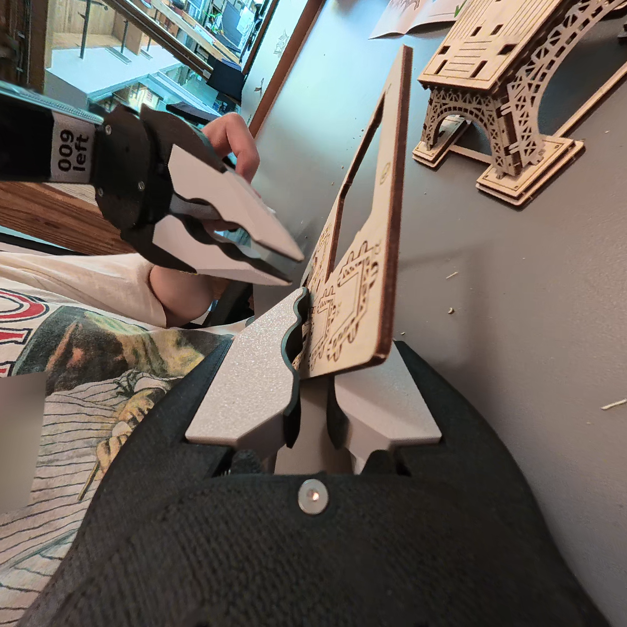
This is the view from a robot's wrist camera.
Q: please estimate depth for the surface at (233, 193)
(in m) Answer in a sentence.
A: Measured from the camera, the surface at (233, 193) is 0.151 m away.
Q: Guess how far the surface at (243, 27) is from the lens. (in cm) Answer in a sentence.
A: In this image, the depth of the surface at (243, 27) is roughly 399.9 cm.
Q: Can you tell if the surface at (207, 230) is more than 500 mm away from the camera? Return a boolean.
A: False
